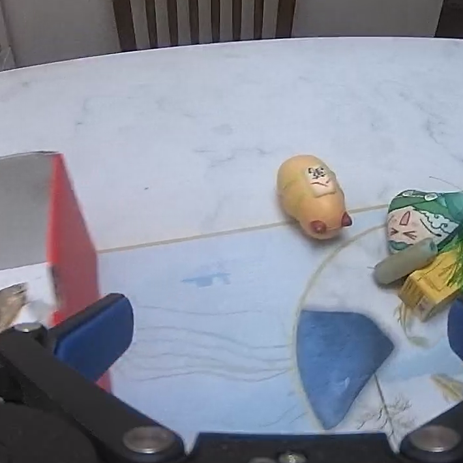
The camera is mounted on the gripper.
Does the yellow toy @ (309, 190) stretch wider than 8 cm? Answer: No.
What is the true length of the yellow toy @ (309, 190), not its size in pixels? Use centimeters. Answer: About 7.2 cm.
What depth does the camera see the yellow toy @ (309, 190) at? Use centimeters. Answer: About 37.1 cm.
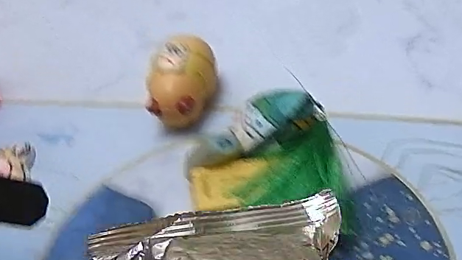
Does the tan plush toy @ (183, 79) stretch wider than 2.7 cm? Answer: Yes.
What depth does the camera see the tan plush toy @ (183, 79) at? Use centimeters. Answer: About 36.9 cm.
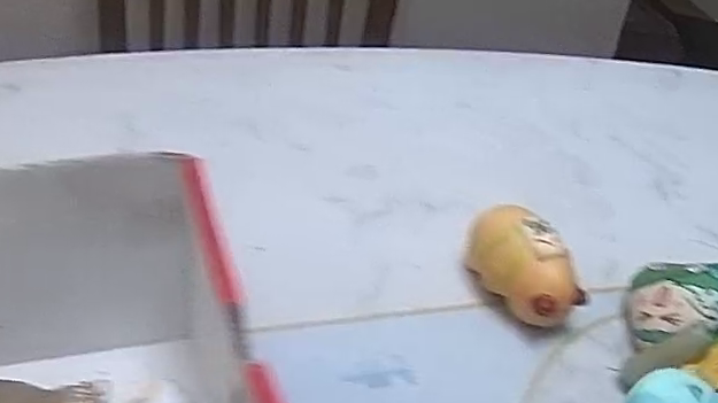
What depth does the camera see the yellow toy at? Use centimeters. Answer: About 44.2 cm.
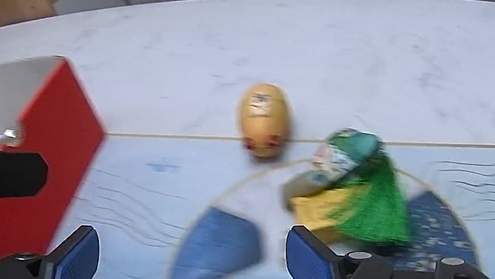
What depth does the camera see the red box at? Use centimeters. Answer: About 45.6 cm.
